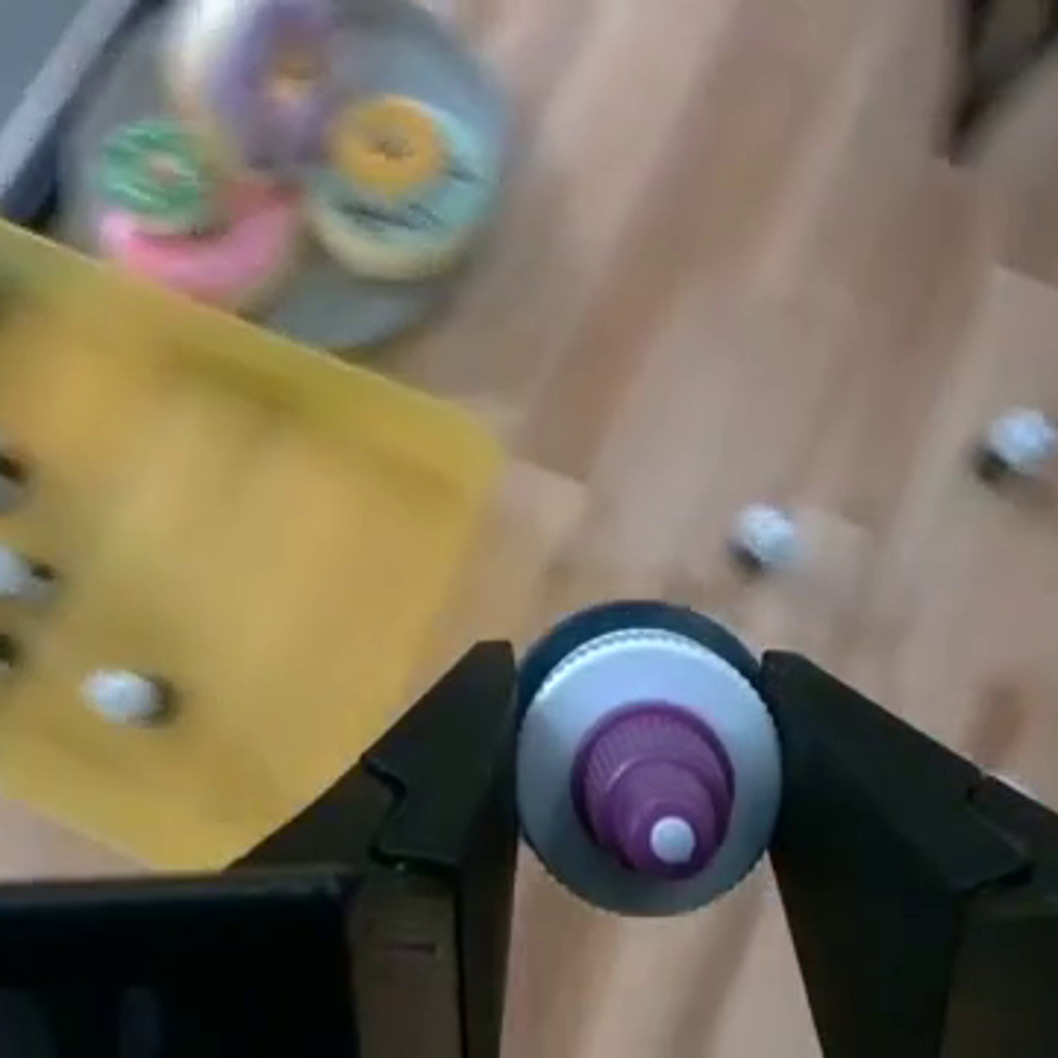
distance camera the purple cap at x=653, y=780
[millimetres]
The purple cap at x=653, y=780 sits about 83 millimetres away.
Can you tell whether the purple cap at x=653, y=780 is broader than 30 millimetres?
No.
